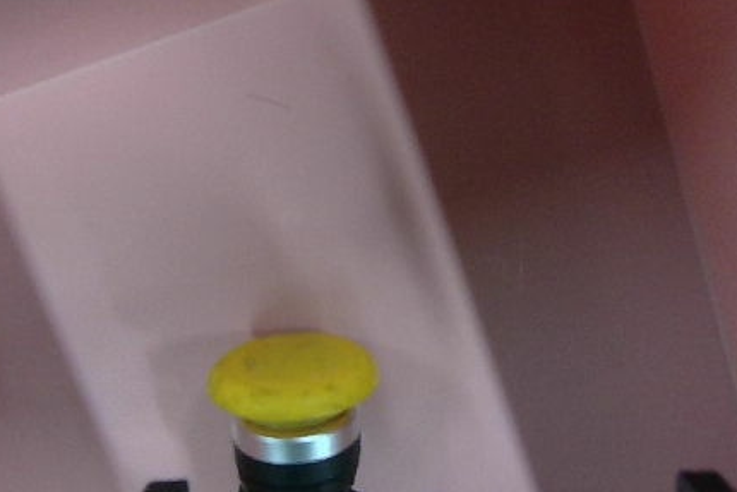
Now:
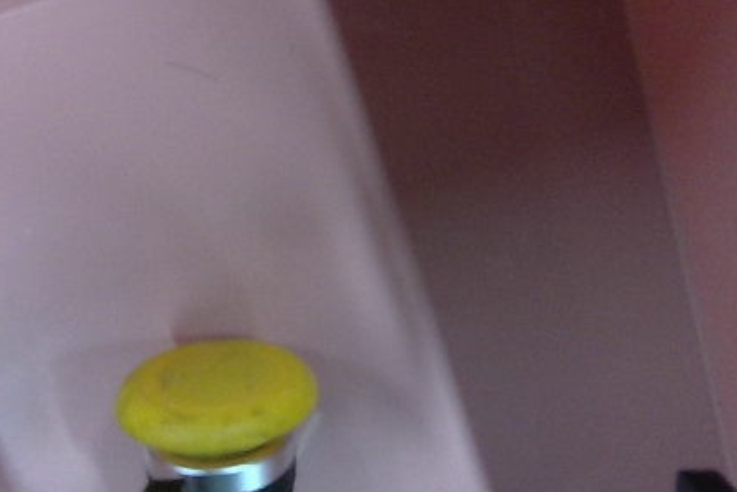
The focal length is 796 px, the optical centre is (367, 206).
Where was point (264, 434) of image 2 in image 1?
[336, 406]
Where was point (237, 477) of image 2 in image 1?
[311, 445]
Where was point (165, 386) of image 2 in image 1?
[249, 368]
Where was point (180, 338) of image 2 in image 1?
[258, 332]
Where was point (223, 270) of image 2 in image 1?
[295, 272]
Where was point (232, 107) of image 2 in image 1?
[302, 130]
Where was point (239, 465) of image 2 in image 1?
[312, 435]
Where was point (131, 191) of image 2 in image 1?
[216, 204]
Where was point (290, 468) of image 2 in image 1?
[356, 441]
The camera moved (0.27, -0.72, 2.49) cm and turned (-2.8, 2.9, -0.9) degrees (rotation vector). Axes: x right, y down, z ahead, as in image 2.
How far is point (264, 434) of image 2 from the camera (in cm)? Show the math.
Match in image 1: (336, 406)
Lens distortion: small
With the camera's turn undone = (336, 406) rotated by (2.8, -2.9, 0.9) degrees = (293, 365)
Shift in y = 365 - 434 = -69 px
Pixels from centre = 365 - 206 = 159 px
Depth = (focal length × move down - pixels from centre × move ahead) / shift = (796 × (-0.72) - 159 × 2.49) / (-69) = (-573.12 - 395.91) / (-69) = -969.03 / (-69) = 14.0 cm
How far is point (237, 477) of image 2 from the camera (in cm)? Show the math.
Match in image 1: (311, 445)
Lens distortion: small
With the camera's turn undone = (311, 445) rotated by (2.8, -2.9, 0.9) degrees = (268, 403)
Shift in y = 403 - 477 = -74 px
Pixels from centre = 403 - 206 = 197 px
Depth = (focal length × move down - pixels from centre × move ahead) / shift = (796 × (-0.72) - 197 × 2.49) / (-74) = (-573.12 - 490.53) / (-74) = -1063.65 / (-74) = 14.4 cm
